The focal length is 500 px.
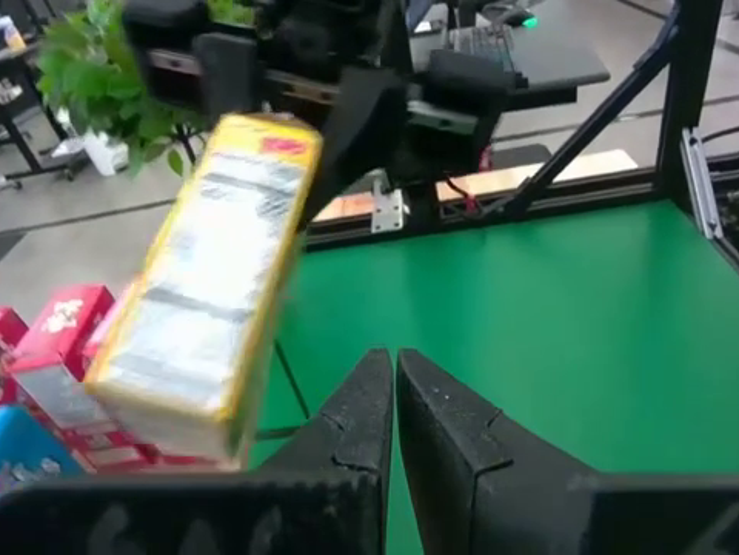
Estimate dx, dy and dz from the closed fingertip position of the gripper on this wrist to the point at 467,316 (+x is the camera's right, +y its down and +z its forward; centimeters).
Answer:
(11.7, 3.0, 52.8)

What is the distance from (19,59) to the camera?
3484 millimetres

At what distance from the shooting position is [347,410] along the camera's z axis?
75mm

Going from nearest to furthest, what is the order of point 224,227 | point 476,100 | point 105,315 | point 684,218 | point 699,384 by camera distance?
point 224,227 → point 476,100 → point 105,315 → point 699,384 → point 684,218

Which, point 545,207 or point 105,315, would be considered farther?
point 545,207

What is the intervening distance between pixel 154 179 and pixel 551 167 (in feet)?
11.233

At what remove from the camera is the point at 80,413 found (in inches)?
12.30

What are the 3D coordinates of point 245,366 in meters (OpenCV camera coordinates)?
(-0.038, 0.027, 0.149)

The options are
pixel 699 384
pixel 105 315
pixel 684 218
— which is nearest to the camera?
pixel 105 315

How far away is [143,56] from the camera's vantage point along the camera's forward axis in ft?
0.817

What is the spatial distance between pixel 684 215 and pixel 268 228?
732 millimetres

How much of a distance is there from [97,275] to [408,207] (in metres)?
2.405

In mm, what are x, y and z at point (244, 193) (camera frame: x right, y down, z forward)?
(-45, -30, 175)

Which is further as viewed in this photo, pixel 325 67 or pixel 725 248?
pixel 725 248

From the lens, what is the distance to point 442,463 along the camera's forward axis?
0.070m

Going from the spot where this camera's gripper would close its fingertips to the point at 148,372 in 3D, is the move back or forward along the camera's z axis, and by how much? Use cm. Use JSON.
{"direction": "forward", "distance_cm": 3.4}

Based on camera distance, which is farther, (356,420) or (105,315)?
(105,315)

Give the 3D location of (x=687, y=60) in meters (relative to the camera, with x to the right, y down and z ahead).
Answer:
(0.409, -0.279, 0.658)

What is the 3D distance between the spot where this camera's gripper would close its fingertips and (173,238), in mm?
93

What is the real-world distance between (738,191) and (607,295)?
1.037ft

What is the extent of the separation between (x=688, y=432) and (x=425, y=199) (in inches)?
18.60

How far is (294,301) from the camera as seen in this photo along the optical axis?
73.3cm

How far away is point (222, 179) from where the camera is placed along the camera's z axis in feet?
0.579

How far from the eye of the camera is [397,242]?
80.3 centimetres

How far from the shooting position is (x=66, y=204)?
3.529 metres

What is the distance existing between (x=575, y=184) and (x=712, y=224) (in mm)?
200

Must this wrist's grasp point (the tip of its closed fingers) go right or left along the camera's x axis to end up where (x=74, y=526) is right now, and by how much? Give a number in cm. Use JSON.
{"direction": "left", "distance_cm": 2.7}
